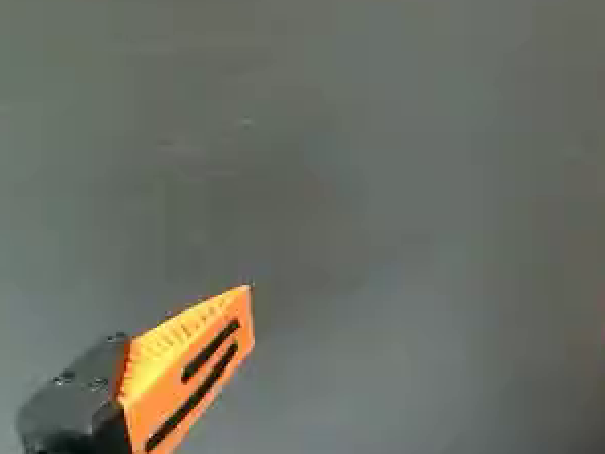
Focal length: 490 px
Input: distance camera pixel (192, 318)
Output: approx. 6.7 in
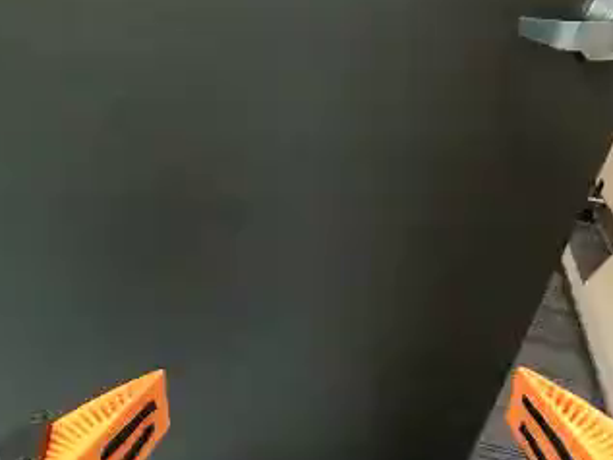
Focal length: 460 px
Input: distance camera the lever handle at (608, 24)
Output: approx. 18.2 in
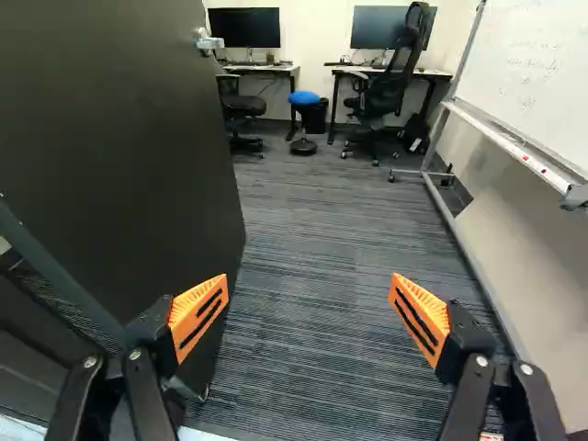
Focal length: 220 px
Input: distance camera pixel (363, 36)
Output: approx. 91.6 in
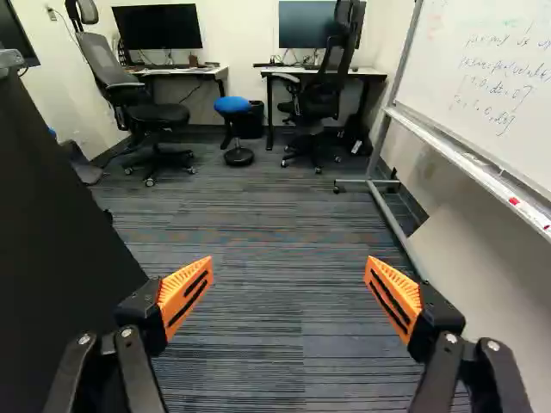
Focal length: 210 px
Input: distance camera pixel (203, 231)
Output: approx. 55.9 in
